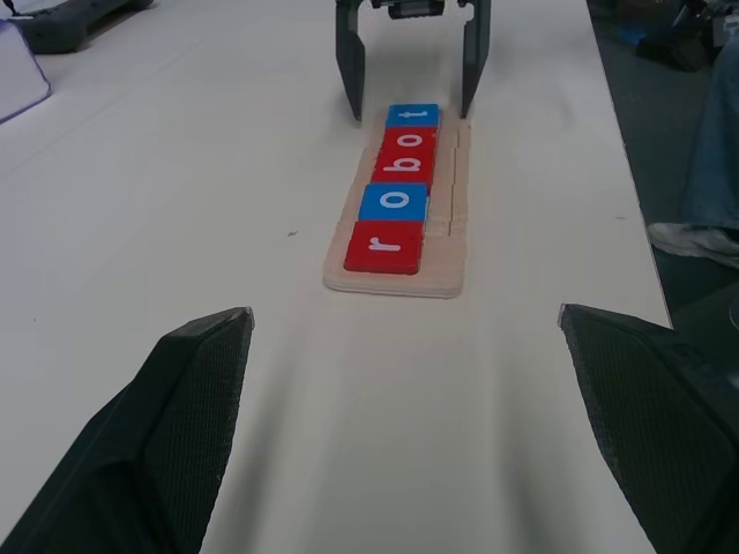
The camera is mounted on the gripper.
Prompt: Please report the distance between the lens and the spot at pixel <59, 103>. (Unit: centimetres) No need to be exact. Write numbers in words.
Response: Thirty-six centimetres

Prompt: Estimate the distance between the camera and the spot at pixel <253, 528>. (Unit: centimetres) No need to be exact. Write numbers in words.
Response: Thirteen centimetres

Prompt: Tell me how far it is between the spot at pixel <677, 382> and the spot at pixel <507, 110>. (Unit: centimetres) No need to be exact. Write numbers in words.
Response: Twenty-five centimetres

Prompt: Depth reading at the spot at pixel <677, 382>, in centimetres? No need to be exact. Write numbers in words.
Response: Seven centimetres

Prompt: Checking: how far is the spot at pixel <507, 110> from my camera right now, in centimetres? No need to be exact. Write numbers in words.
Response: Twenty-eight centimetres

